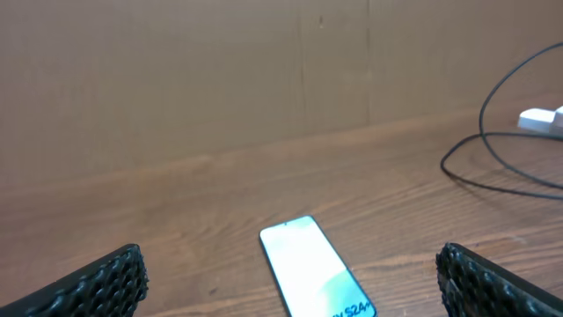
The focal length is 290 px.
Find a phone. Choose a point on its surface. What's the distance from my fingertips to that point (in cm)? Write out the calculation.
Where the fingertips would meet: pixel (279, 260), depth: about 9.5 cm
Phone: pixel (323, 293), depth: about 27.5 cm
Ahead = object depth - fingertip depth = 27.5 - 9.5 = 18.0 cm
Right of the fingertips: about 4.1 cm
Down from the fingertips: about 9.7 cm
Straight-line distance = sqrt(ahead^2 + right^2 + down^2) = sqrt(18.0^2 + 4.1^2 + 9.7^2) = 20.9 cm
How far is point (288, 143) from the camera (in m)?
0.62
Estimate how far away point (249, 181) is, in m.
0.49
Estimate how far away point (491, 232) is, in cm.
33.2
